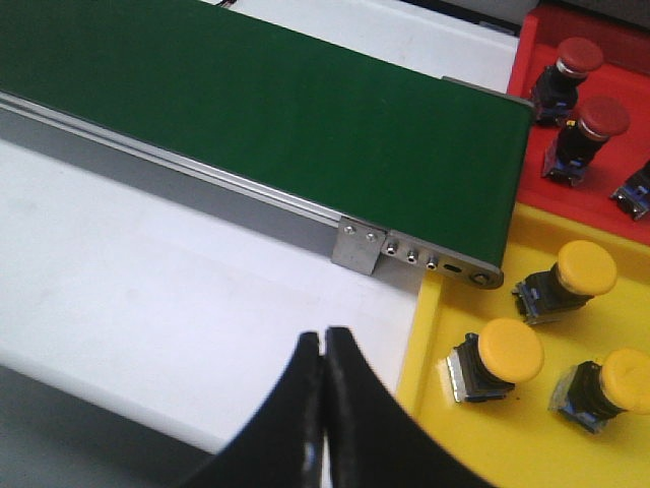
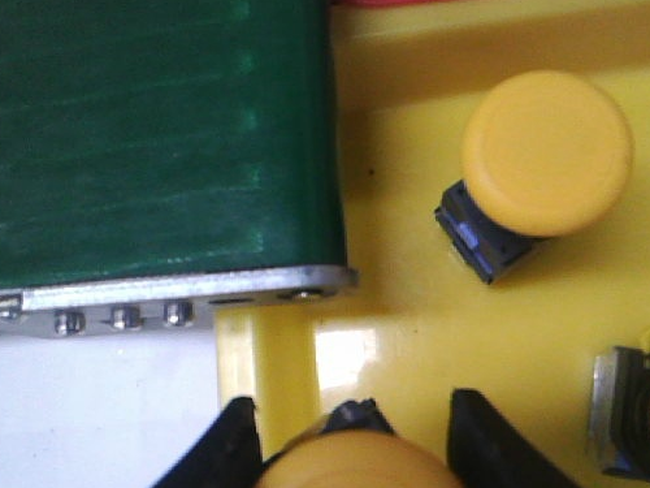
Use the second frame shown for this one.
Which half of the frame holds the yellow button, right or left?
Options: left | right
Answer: right
